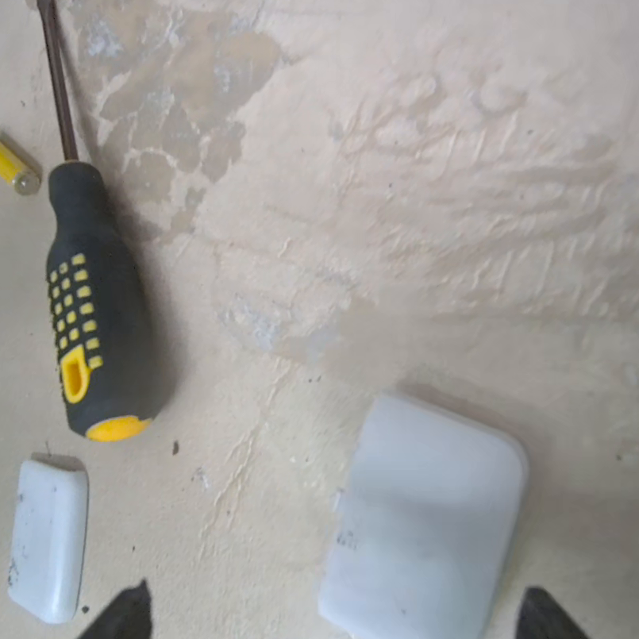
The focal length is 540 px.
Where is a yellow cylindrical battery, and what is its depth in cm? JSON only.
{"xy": [5, 162], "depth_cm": 22.2}
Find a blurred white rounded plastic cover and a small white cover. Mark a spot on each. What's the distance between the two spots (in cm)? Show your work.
Blurred white rounded plastic cover: at (425, 544), depth ≈ 11.9 cm
Small white cover: at (49, 540), depth ≈ 18.8 cm
Gap across the image ≈ 12.2 cm
Depth gap = 18.8 - 11.9 = 6.9 cm
Distance = sqrt(gap across the image^2 + depth gap^2) = sqrt(12.2^2 + 6.9^2) = 14.0 cm
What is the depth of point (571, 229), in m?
0.12
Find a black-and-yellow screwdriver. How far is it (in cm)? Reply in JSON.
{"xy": [99, 297], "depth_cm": 16.4}
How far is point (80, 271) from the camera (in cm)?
16.7
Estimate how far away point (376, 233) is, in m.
0.14
